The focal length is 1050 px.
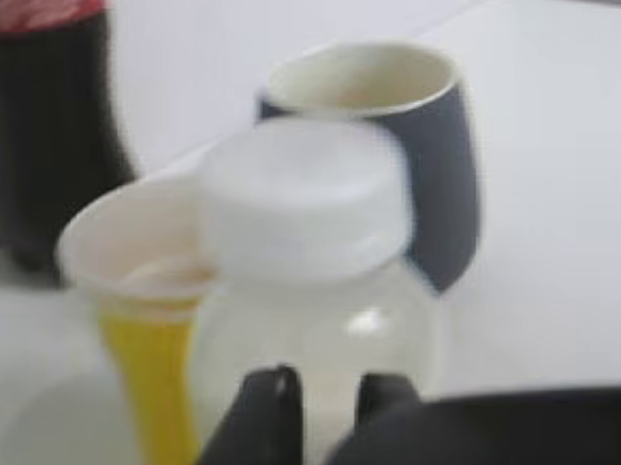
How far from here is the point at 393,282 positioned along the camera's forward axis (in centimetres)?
19.9

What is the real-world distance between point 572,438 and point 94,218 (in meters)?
0.243

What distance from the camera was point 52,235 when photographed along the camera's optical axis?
416mm

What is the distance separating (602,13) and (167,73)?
0.322 m

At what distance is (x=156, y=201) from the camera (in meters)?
0.317

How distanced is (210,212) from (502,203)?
0.963ft

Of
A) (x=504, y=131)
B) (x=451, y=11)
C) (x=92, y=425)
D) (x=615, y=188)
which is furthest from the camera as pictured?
(x=451, y=11)

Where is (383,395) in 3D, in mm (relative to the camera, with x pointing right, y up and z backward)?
(7, -17, -109)

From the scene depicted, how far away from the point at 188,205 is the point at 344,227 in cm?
14.3

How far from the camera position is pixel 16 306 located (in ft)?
1.358

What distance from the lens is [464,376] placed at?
0.358 metres

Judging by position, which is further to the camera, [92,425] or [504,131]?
[504,131]

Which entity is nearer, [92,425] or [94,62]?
[92,425]

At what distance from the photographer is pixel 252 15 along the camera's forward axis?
0.555 meters

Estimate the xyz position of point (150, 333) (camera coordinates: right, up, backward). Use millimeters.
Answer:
(-41, -26, -271)

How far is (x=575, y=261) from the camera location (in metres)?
0.419

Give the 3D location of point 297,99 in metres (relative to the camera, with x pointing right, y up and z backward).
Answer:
(-0.005, 0.052, -0.405)

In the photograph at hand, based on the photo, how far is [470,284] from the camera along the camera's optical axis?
408 mm

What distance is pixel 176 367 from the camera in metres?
0.277

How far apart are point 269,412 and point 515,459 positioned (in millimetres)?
36

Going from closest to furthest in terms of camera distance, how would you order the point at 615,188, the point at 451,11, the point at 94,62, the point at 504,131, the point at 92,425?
the point at 92,425, the point at 94,62, the point at 615,188, the point at 504,131, the point at 451,11

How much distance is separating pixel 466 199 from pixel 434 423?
1.053 feet
